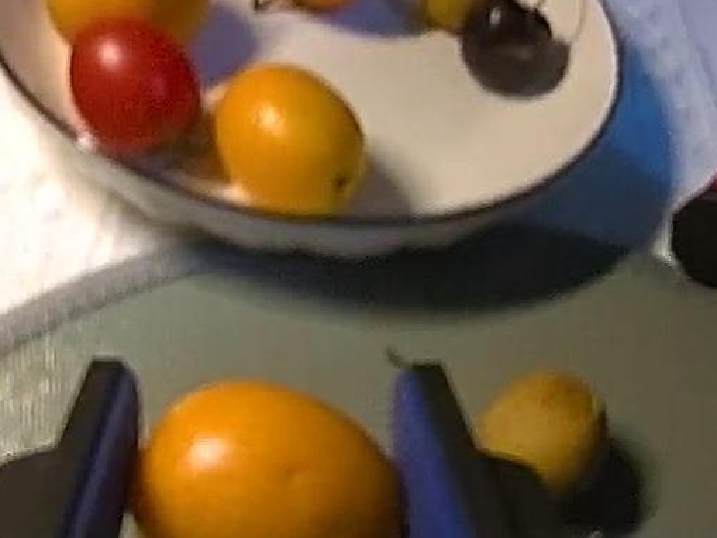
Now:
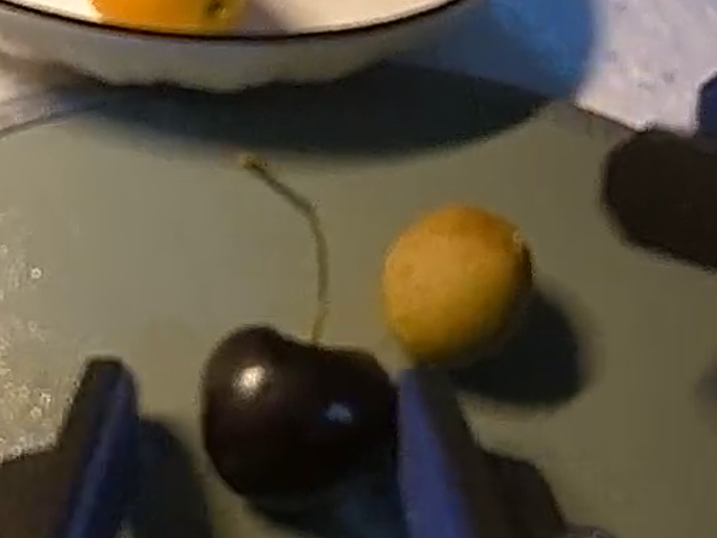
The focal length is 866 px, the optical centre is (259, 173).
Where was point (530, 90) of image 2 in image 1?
[616, 243]
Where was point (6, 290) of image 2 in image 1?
hidden
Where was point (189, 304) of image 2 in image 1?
hidden
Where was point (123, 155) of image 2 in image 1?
[256, 310]
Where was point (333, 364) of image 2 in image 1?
hidden
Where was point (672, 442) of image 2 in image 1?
out of view
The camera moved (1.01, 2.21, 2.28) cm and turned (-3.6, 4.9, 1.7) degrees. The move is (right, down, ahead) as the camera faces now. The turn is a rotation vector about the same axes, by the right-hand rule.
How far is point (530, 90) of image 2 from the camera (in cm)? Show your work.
In image 1: (616, 243)
Lens distortion: too large to triangulate
Depth by eye ≈ 19.9 cm
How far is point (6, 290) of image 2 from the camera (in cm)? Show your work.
In image 1: hidden, so can't triangulate
Depth by eye ≈ 14.2 cm
